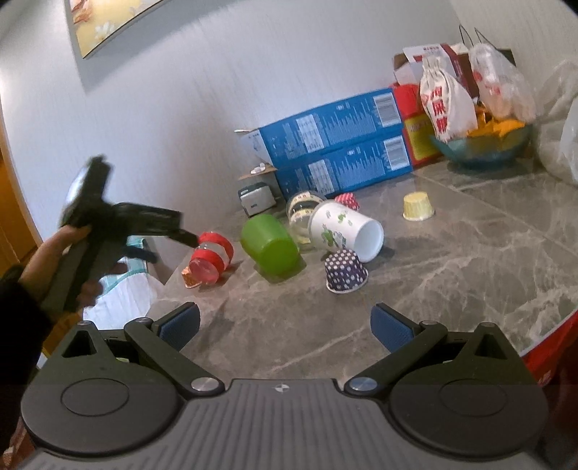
Let me know how far beyond the point at x=337, y=265 the point at x=361, y=137 sits along the viewing direction. (in inches) Return JSON.
Answer:
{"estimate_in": 10.2}
The point at x=84, y=116 closer than 20 inches to the lens? Return JSON.
Answer:
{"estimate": false}
does the point at x=239, y=22 sit further than 10 inches away from the lens
Return JSON.
Answer:
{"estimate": true}
How far away from the viewer does the point at x=227, y=140 sit in inches? Return JSON.
Answer:
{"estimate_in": 31.0}
How far would I have to move to get from the point at x=337, y=265 to the point at x=239, y=22 in a straight line in inches? Return JSON.
Answer:
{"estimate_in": 32.2}
What distance separates the point at x=382, y=84 from the point at x=361, y=137 in inches? Return JSON.
Answer:
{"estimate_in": 13.9}
What's the spatial distance between the point at x=84, y=116 and the point at x=202, y=18 in inches? Return JSON.
Answer:
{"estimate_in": 21.9}
